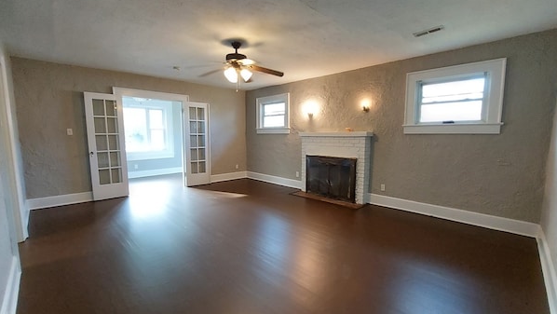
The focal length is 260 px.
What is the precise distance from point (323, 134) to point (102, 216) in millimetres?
4044

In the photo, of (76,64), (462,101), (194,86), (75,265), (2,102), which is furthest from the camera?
(194,86)

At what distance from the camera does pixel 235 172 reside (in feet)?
23.6

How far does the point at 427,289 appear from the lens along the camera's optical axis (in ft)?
7.01

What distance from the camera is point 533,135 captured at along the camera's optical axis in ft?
10.3

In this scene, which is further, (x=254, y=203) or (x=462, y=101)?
(x=254, y=203)

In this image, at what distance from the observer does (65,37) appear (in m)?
3.25

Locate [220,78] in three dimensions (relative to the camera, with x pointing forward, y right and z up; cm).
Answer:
(570, -128, 172)

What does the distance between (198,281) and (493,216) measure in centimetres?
381

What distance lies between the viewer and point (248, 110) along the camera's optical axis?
23.6ft

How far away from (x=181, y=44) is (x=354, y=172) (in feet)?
11.4

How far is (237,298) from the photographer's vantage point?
202 centimetres

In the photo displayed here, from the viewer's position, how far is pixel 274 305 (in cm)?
194

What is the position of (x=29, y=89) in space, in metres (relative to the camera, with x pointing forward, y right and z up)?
(4.28, -4.08, 1.10)

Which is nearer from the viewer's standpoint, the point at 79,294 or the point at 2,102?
the point at 79,294

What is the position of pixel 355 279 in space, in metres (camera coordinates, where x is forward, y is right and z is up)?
(2.29, 0.69, -1.10)

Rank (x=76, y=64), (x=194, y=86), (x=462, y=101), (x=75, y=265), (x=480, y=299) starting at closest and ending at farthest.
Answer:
(x=480, y=299) < (x=75, y=265) < (x=462, y=101) < (x=76, y=64) < (x=194, y=86)

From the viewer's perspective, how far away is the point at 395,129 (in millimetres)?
4374

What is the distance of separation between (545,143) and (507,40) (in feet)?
4.46

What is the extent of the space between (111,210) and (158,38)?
9.55ft

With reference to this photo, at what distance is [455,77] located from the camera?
373cm

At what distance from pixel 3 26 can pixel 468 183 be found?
238 inches

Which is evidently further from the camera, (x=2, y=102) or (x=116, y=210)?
(x=116, y=210)
